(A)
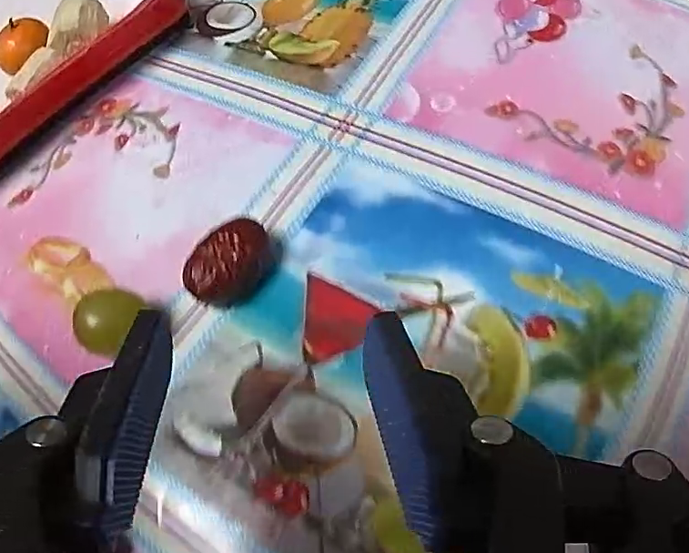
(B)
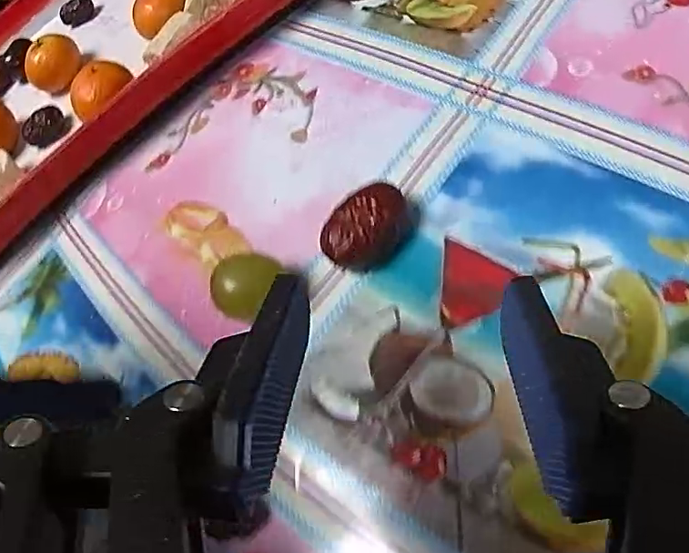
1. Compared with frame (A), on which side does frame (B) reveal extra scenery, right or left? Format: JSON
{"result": "left"}
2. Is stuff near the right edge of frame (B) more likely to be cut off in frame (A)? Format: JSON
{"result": "no"}
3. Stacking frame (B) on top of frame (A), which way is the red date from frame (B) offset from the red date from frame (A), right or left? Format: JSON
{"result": "right"}
